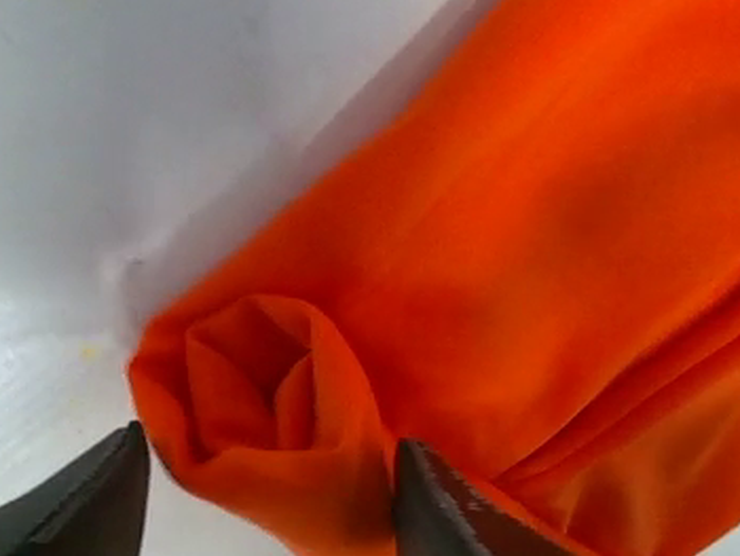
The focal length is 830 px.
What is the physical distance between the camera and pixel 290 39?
14.9 cm

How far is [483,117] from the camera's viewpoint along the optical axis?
16.4 cm

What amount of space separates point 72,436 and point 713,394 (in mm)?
172

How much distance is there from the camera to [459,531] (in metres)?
0.097

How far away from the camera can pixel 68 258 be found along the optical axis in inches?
6.02

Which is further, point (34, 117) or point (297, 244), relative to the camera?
point (297, 244)

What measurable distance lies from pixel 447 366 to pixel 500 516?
0.090 metres

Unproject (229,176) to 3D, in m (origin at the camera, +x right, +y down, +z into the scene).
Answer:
(-0.027, -0.019, 0.158)

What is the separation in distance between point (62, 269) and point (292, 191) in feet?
0.154

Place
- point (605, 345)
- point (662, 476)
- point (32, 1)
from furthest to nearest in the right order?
point (662, 476) → point (605, 345) → point (32, 1)

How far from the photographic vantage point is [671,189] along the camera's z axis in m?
0.194

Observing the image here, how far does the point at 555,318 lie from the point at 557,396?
2.3 centimetres

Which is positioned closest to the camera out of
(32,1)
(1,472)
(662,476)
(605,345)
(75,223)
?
(32,1)

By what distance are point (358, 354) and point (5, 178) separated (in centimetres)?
8.2

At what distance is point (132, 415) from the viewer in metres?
0.178

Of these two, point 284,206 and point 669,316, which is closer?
point 284,206

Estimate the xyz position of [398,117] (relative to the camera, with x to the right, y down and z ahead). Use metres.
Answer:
(0.005, -0.031, 0.166)

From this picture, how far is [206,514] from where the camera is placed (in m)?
0.206

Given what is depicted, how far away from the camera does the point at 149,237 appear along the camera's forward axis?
158mm

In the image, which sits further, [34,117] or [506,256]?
[506,256]

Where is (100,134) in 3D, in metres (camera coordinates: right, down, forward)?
(-0.047, -0.025, 0.144)

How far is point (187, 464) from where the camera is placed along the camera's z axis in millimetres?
147
